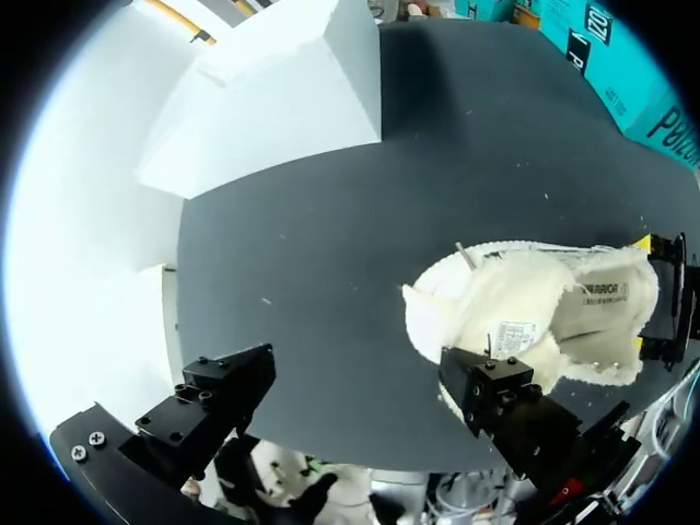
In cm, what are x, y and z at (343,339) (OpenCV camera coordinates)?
(-1.2, 6.8, 21.6)

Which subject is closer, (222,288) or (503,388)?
(503,388)

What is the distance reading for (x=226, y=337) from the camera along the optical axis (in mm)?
269

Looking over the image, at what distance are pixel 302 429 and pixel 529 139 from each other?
42.0 centimetres

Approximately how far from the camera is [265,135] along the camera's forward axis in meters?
0.20

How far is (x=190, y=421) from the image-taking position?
0.131 feet

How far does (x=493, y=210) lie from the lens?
0.18 meters

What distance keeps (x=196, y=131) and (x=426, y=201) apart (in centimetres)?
24.8

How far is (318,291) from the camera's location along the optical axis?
0.23 meters

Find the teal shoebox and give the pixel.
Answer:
[656,98]

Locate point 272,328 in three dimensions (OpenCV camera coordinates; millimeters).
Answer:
(-95, 68, 244)

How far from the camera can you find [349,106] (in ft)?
0.54

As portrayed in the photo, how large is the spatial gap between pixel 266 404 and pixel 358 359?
0.15 meters

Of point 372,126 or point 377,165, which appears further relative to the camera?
point 377,165

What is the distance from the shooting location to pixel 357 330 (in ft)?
0.70

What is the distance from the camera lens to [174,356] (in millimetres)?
630

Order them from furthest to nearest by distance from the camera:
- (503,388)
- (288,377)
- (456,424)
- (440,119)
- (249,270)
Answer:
(249,270) → (288,377) → (440,119) → (456,424) → (503,388)

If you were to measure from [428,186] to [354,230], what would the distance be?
8.2cm
